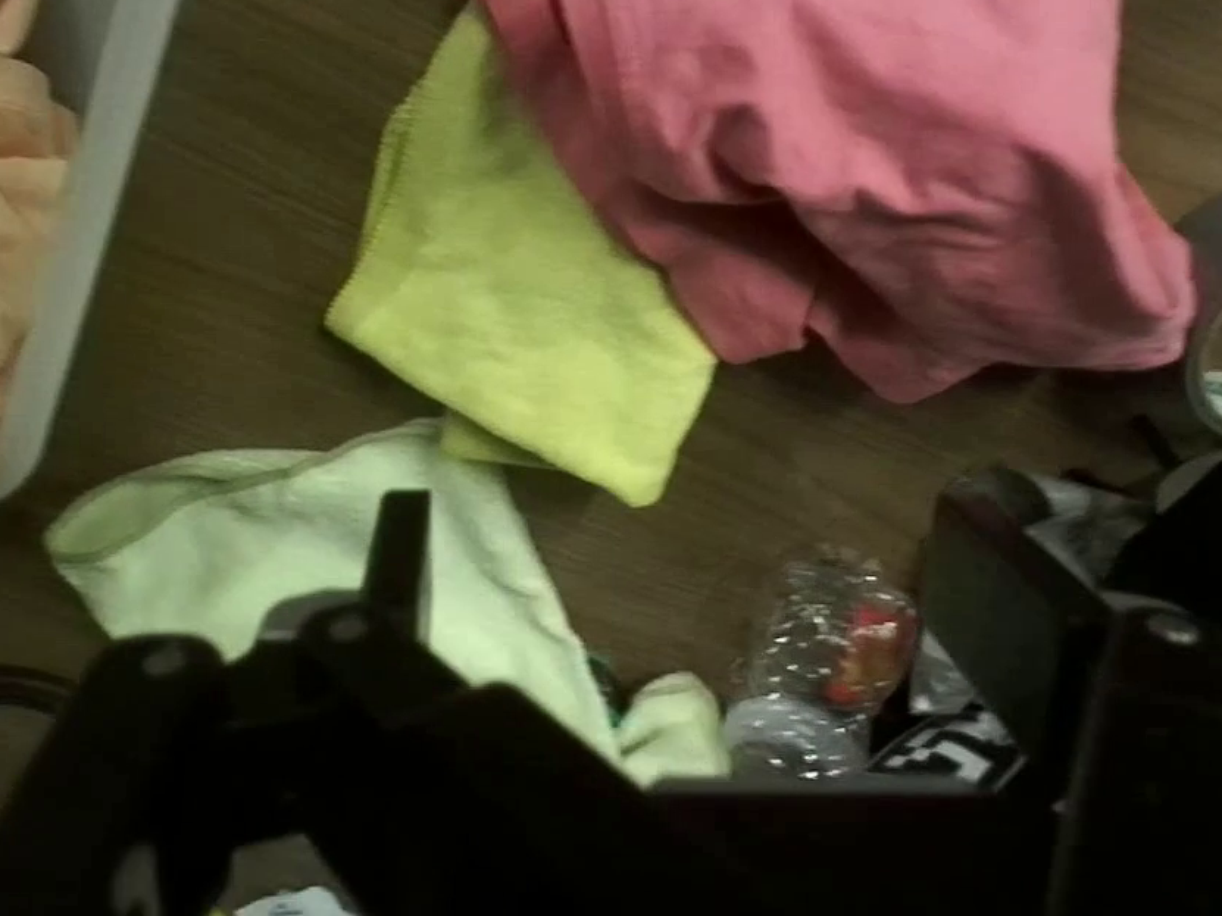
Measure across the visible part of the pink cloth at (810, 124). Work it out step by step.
Actual span ≈ 16.8 cm
Edge pixels: (560, 161), (1113, 81)
Span in pixels = √((1113 − 560)² + (161 − 81)²) = 559 px
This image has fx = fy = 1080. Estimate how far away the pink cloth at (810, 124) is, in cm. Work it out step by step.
Distance from the camera = focal length × actual span ÷ span in pixels = 1080 × 16.8 ÷ 559 = 32.5 cm
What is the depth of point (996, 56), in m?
0.300
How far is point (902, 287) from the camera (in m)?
0.352
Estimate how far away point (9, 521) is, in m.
0.520
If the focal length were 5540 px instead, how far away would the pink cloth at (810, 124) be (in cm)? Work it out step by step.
Distance from the camera = focal length × actual span ÷ span in pixels = 5540 × 16.8 ÷ 559 = 166.5 cm
